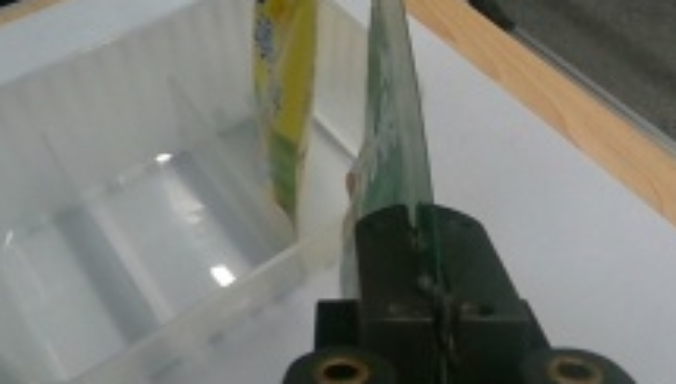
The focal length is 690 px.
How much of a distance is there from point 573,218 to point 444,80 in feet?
0.448

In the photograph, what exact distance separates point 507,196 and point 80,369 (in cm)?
26.0

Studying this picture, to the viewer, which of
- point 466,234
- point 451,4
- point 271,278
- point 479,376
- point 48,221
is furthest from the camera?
point 451,4

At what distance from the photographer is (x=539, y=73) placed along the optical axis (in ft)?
1.677

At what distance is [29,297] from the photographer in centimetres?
37.6

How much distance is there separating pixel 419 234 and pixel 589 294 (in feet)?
0.995

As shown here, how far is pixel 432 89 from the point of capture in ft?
1.554

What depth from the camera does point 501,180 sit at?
0.423m

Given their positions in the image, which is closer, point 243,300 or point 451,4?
point 243,300

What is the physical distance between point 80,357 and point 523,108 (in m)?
0.315

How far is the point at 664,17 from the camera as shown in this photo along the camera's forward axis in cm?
152.7

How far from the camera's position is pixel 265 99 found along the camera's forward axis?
326 millimetres

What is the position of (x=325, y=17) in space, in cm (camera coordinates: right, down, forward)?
(-0.7, -10.0, 39.9)

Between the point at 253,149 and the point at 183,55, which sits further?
the point at 253,149

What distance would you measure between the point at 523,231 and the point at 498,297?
1.082 feet

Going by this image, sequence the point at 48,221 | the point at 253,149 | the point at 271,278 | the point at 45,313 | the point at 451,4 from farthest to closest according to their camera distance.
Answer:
the point at 451,4, the point at 253,149, the point at 48,221, the point at 45,313, the point at 271,278

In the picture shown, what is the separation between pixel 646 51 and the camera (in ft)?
4.779

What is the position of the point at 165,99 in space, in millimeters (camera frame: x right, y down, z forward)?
(-101, -54, 406)

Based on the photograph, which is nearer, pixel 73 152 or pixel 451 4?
pixel 73 152

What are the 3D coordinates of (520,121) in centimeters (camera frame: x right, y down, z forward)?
(12.2, -4.7, 45.5)

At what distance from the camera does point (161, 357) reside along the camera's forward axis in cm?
33.1

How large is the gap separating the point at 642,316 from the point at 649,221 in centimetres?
6.6

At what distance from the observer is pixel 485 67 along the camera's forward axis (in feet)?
1.688
